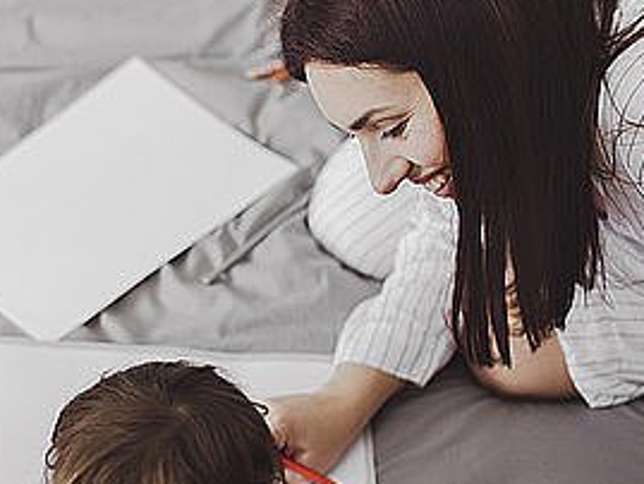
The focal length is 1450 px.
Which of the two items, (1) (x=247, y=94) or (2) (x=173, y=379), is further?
(1) (x=247, y=94)

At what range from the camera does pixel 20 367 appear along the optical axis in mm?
1227

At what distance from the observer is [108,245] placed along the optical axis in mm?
1342

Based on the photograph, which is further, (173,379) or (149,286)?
(149,286)

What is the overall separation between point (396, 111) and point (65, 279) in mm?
415

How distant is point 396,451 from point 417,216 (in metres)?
0.22

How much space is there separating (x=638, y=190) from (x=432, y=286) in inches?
8.3

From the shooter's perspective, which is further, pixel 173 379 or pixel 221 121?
pixel 221 121

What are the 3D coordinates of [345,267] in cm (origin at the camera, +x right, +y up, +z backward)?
(2, -2, -136)

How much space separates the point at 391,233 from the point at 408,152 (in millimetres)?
261

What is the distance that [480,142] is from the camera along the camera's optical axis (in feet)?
3.44

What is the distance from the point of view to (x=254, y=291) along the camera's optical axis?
132 cm

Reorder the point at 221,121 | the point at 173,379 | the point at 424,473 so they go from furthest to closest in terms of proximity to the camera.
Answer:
the point at 221,121, the point at 424,473, the point at 173,379

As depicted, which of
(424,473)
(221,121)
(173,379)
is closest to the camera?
(173,379)

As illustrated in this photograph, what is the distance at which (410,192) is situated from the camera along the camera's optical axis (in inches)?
52.8

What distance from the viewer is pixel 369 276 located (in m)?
1.35

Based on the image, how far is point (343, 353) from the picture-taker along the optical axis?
1245 millimetres

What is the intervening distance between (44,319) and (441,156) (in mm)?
413

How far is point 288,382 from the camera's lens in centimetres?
125

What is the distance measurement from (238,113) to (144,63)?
0.38 feet

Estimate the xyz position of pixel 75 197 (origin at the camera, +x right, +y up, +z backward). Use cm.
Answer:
(-24, 4, -139)

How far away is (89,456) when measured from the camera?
86 centimetres

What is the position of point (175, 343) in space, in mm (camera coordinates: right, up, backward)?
(-128, -90, -1268)
